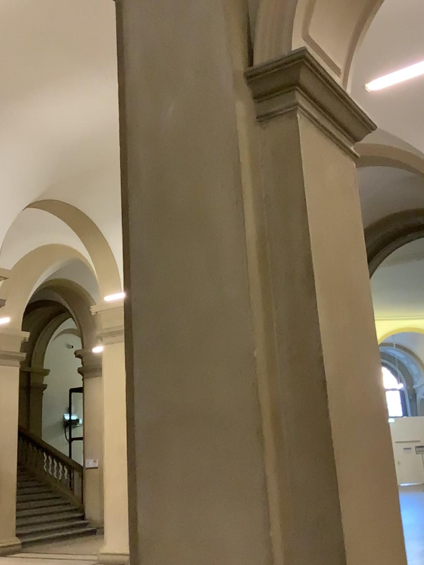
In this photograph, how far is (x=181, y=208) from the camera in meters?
2.68

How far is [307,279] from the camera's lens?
2623 millimetres

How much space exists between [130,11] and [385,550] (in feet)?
8.15

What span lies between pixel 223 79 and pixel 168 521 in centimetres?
169

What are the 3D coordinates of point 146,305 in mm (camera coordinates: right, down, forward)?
(-259, 90, 2698)

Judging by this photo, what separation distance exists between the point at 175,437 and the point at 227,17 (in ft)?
5.56

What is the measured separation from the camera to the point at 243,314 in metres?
2.46

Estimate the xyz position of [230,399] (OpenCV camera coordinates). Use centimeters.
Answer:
(6, 41, 242)

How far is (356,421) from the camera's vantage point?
2.57 m

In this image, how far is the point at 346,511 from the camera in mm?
2402

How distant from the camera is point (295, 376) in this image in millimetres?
2501

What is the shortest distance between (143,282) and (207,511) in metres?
0.89

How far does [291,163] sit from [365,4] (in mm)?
1114

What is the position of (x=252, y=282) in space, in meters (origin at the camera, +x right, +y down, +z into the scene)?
(0.15, 0.00, 2.47)

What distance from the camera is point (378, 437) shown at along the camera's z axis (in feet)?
8.85

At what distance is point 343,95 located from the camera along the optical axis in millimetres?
3159

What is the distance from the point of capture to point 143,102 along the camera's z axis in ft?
9.51
